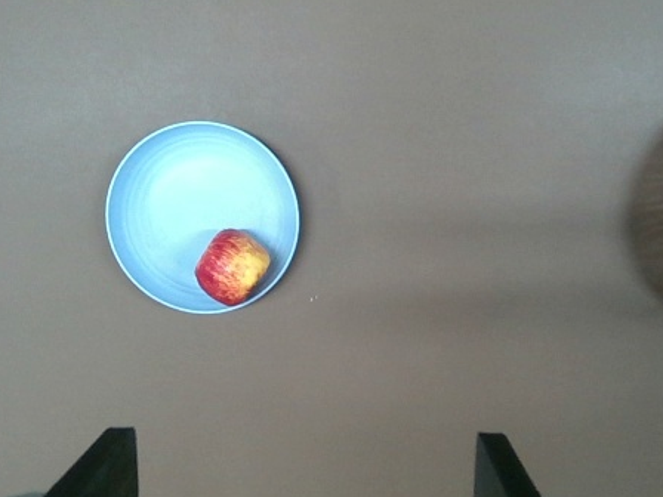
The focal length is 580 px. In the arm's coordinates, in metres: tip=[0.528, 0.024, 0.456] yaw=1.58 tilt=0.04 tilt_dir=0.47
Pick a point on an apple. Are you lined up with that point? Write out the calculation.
Apple: pixel (236, 261)
Spot straight below the gripper: (326, 253)
Gap right in the image ≈ -0.086 m
Gap up in the image ≈ 0.005 m
Image right, in the arm's axes = (cos(yaw), sin(yaw)) = (cos(1.58), sin(1.58)) = (-0.009, 1.000)
Image up, in the arm's axes = (-sin(yaw), cos(yaw)) = (-1.000, -0.009)
Move = gap right × image right + gap up × image up = -0.086 × (-0.009, 1.000) + 0.005 × (-1.000, -0.009) = (-0.004, -0.086) m
Target = tip + move = (0.528, 0.024) + (-0.004, -0.086) = (0.524, -0.062) m
Distance to move = √((-0.004)² + (-0.086)²) = 0.086 m
Lined up (within 0.02 m)? 0.086 ≥ 0.02, so no
